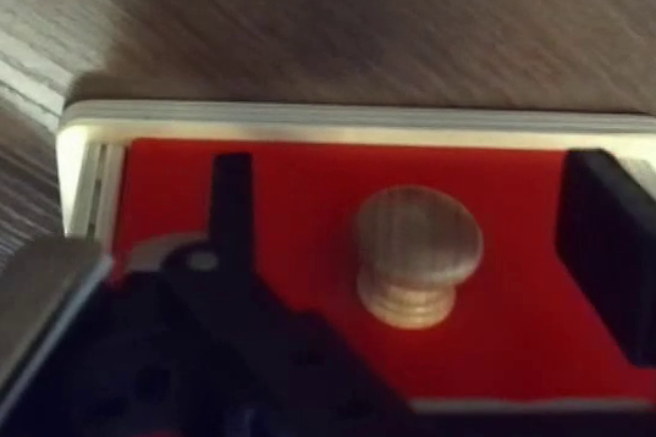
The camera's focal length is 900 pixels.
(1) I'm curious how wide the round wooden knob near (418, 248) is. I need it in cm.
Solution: It measures about 2.6 cm.
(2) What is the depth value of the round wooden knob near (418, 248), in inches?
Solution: It's roughly 7.0 in from the lens.
